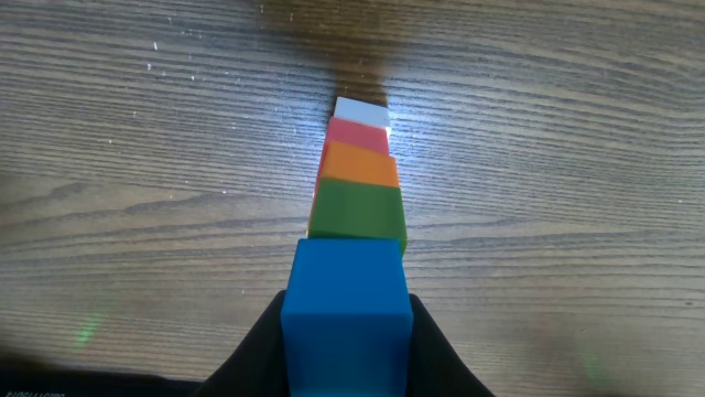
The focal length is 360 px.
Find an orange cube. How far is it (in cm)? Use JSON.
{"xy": [356, 164], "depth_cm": 12.4}
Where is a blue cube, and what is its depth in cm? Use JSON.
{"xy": [346, 310], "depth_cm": 7.7}
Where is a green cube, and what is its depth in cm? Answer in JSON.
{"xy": [358, 208], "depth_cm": 10.8}
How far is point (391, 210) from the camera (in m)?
0.110
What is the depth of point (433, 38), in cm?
16.2
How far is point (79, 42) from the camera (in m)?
0.166
